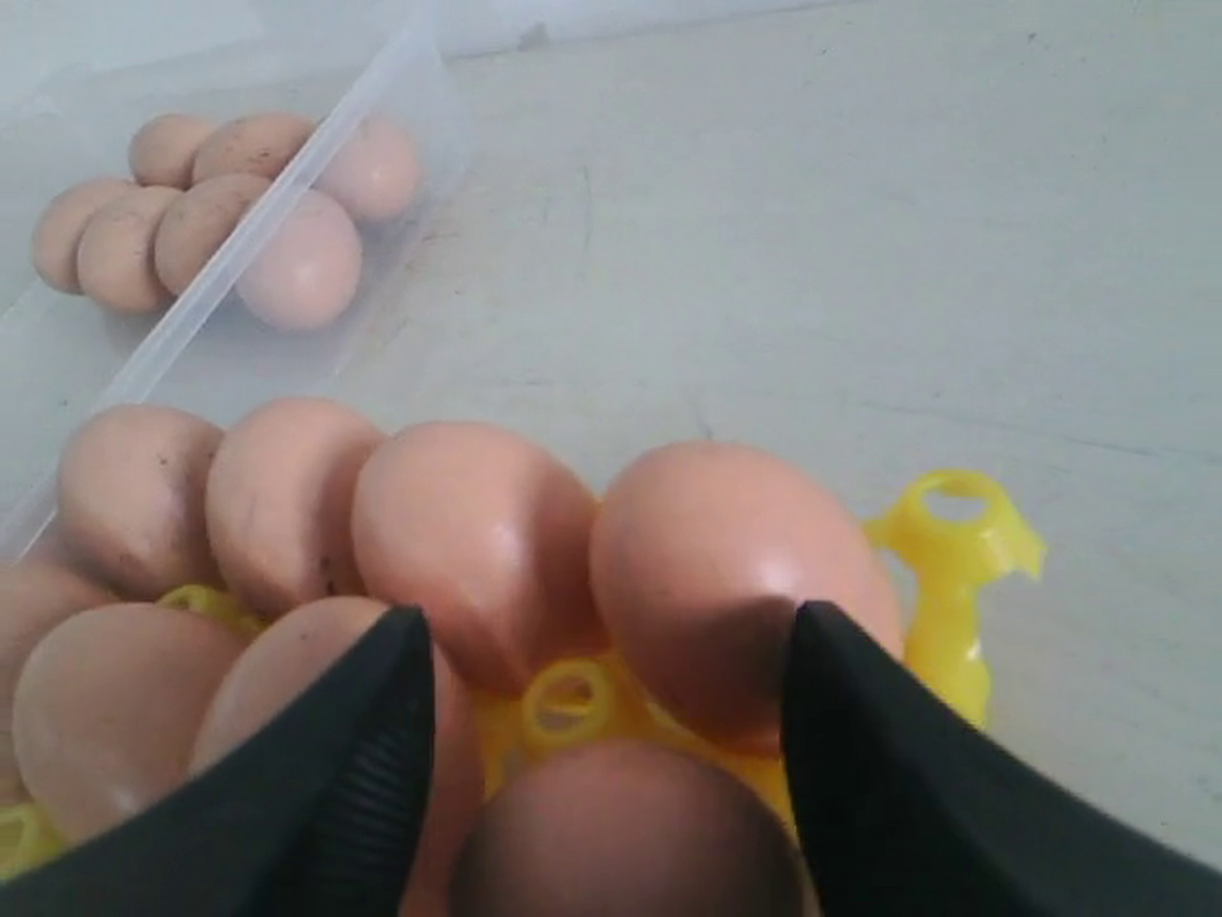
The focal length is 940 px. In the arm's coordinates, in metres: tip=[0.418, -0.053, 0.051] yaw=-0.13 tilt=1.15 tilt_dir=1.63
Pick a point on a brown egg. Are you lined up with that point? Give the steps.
Brown egg: at (715, 539)
Spot straight below the gripper: (654, 732)
Offset right in the image ≈ 0.016 m
Offset up in the image ≈ 0.018 m
Image right, in the arm's axes = (cos(yaw), sin(yaw)) = (cos(-0.13), sin(-0.13)) = (0.992, -0.130)
Image up, in the arm's axes = (-sin(yaw), cos(yaw)) = (0.130, 0.992)
Move = offset right × image right + offset up × image up = 0.016 × (0.992, -0.130) + 0.018 × (0.130, 0.992) = (0.018, 0.016) m
Target = tip + move = (0.418, -0.053) + (0.018, 0.016) = (0.436, -0.037) m
Distance to move = √(0.018² + 0.016²) = 0.024 m
Lined up (within 0.02 m)? 0.024 ≥ 0.02, so no
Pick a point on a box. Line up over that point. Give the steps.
Box: at (205, 358)
Spot straight below the gripper: (654, 732)
Offset right in the image ≈ -0.148 m
Offset up in the image ≈ 0.156 m
Image right, in the arm's axes = (cos(yaw), sin(yaw)) = (cos(-0.13), sin(-0.13)) = (0.992, -0.130)
Image up, in the arm's axes = (-sin(yaw), cos(yaw)) = (0.130, 0.992)
Move = offset right × image right + offset up × image up = -0.148 × (0.992, -0.130) + 0.156 × (0.130, 0.992) = (-0.127, 0.174) m
Target = tip + move = (0.418, -0.053) + (-0.127, 0.174) = (0.291, 0.121) m
Distance to move = √((-0.127)² + 0.174²) = 0.215 m
Lined up before moving (within 0.02 m)? 0.215 ≥ 0.02, so no
